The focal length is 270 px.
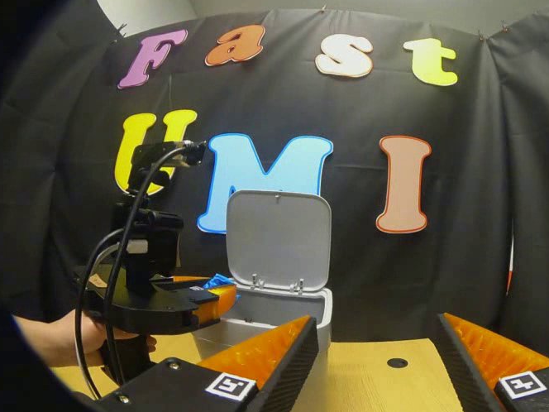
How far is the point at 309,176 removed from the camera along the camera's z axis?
0.65 m

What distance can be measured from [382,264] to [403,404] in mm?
425

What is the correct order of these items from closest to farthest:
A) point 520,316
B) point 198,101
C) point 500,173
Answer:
point 520,316 < point 500,173 < point 198,101

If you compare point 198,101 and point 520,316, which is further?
point 198,101

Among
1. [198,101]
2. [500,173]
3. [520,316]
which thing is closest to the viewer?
[520,316]

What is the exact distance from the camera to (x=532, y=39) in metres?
0.36

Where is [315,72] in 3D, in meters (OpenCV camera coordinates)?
(0.088, -0.457, 0.700)

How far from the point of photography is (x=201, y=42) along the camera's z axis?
0.80m

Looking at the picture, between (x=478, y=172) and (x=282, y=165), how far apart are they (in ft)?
1.84

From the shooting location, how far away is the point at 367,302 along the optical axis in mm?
651

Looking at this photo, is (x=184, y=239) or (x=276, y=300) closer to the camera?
(x=276, y=300)

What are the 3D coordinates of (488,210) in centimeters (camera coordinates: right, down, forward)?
(58.9, 1.5, 55.2)

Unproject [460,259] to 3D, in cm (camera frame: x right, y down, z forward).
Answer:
(51.7, 18.2, 59.5)

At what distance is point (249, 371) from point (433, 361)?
24.39 inches

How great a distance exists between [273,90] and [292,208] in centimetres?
47.1

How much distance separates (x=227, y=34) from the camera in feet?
2.59

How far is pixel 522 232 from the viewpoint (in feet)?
1.51

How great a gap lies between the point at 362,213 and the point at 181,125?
61.2cm

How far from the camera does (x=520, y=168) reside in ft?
1.56

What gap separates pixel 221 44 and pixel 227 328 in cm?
96.5

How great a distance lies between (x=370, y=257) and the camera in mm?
647

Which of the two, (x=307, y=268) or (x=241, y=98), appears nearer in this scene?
(x=307, y=268)

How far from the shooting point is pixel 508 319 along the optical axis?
0.46m
